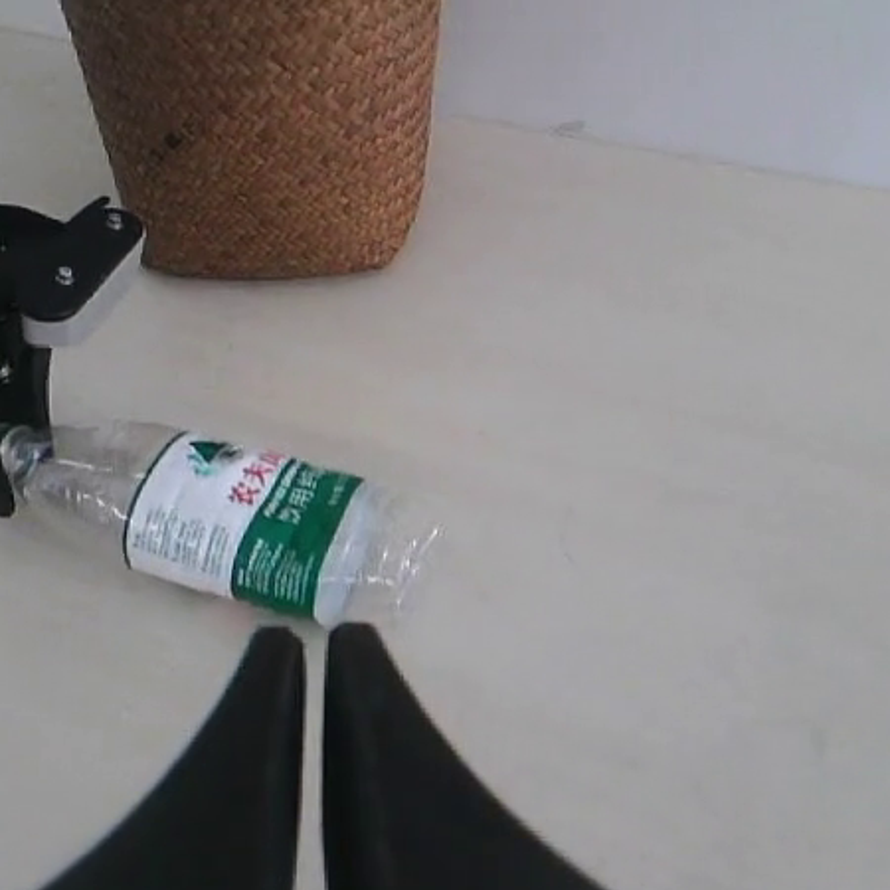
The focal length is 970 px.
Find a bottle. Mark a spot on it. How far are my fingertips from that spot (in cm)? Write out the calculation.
Where the fingertips would meet: pixel (316, 694), depth ≈ 12.0 cm
Bottle: pixel (287, 534), depth ≈ 40.5 cm
Forward = object depth − fingertip depth = 40.5 − 12.0 = 28.5 cm
Right of the fingertips ≈ -1.3 cm
Down from the fingertips ≈ 1.0 cm
Total distance = √(forward² + right² + down²) = √(28.5² + (-1.3)² + 1.0²) = 28.5 cm
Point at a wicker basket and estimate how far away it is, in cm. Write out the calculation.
Pixel: (266, 123)
Edge pixels: (105, 139), (428, 139)
Apparent size = 428 − 105 = 323 px
True size ≈ 18.6 cm
Depth = focal length × true size / apparent size = 970 × 18.6 / 323 = 55.9 cm
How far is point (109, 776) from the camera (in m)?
0.383
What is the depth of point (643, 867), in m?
0.342
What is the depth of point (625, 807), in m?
0.356
